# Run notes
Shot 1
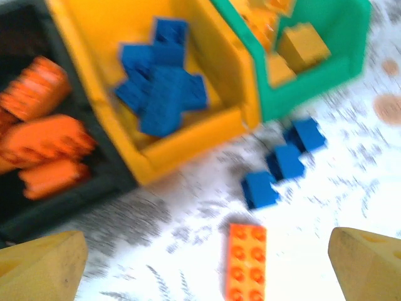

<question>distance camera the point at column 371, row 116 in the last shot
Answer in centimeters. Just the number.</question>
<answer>26.3</answer>
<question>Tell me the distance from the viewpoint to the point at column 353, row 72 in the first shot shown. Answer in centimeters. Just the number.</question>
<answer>23.8</answer>
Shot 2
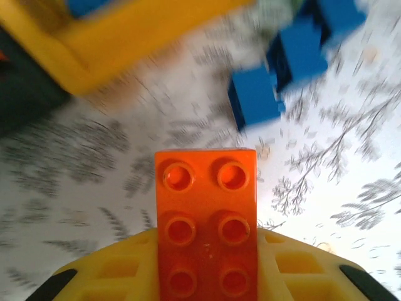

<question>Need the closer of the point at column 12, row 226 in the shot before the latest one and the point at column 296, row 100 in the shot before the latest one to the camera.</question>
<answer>point at column 12, row 226 in the shot before the latest one</answer>
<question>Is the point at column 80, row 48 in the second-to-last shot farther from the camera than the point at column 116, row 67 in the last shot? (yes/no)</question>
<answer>Yes</answer>
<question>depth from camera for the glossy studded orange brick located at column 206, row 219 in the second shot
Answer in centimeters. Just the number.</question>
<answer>7.6</answer>
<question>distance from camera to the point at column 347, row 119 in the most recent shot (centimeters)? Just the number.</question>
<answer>16.0</answer>
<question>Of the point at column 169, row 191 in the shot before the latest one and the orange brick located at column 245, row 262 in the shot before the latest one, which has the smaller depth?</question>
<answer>orange brick located at column 245, row 262 in the shot before the latest one</answer>
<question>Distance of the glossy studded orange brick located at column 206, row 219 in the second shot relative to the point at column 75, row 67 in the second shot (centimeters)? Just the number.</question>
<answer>10.5</answer>
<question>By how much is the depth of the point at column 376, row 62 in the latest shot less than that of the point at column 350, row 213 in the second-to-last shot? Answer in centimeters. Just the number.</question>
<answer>7.1</answer>
